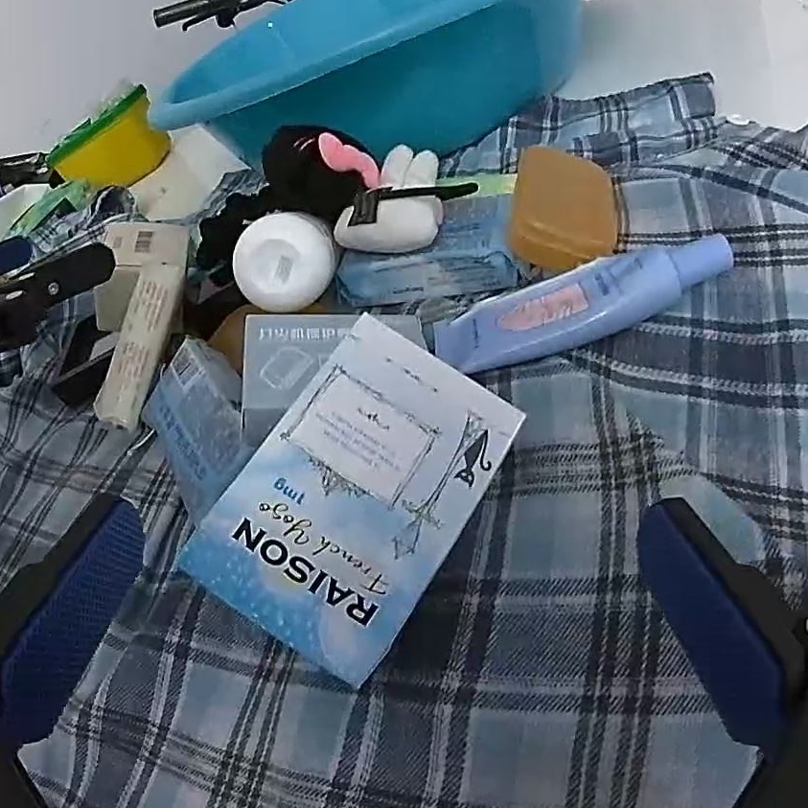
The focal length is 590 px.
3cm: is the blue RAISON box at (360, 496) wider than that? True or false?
true
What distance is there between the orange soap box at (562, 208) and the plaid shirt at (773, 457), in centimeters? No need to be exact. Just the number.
12
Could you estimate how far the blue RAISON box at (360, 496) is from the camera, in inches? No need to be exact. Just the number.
6
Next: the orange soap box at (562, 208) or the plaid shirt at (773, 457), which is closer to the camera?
plaid shirt
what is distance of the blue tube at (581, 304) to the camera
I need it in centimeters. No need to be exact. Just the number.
19
